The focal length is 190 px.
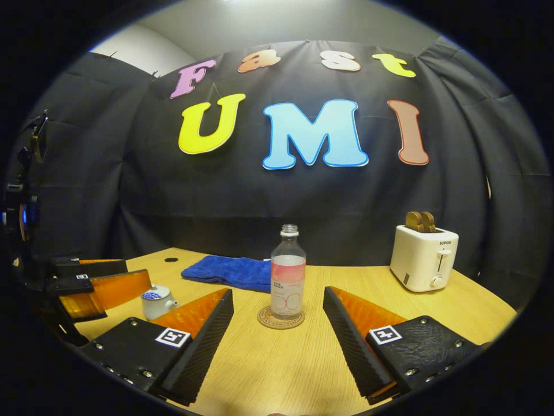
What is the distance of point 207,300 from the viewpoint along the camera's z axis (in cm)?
11.2

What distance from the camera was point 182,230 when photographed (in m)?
0.695

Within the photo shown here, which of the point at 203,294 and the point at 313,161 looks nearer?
the point at 203,294

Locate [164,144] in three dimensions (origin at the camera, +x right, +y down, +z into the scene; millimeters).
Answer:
(-507, -327, 673)

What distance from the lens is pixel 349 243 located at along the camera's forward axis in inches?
20.95

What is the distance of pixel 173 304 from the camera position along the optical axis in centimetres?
22.7

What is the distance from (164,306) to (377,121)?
0.767 meters

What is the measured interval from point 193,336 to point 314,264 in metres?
0.543

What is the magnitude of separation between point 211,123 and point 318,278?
72.7 cm

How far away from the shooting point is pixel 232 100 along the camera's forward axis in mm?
609

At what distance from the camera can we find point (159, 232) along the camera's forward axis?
68.9cm

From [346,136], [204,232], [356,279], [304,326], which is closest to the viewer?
[304,326]

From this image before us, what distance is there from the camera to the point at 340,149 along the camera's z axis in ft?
1.712

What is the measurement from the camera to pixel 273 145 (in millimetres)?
576

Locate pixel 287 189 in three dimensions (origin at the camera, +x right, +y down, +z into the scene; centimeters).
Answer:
(3.3, -6.4, 57.3)

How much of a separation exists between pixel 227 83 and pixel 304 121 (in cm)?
44.4

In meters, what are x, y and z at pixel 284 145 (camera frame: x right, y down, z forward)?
(0.023, -0.228, 0.567)

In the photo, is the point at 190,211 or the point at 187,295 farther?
the point at 190,211

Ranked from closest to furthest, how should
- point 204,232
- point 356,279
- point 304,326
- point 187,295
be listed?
1. point 304,326
2. point 187,295
3. point 356,279
4. point 204,232

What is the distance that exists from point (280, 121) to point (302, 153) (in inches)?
6.23

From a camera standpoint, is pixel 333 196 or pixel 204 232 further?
pixel 204 232

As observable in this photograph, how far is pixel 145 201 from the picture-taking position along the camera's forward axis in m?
0.670

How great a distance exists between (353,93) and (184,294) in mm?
860
